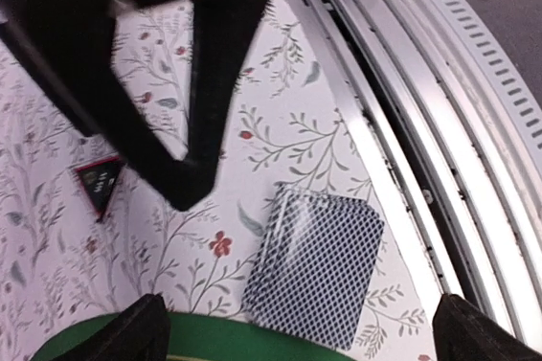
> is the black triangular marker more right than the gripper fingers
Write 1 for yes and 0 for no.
0
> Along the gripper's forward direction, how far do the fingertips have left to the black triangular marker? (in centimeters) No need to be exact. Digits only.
15
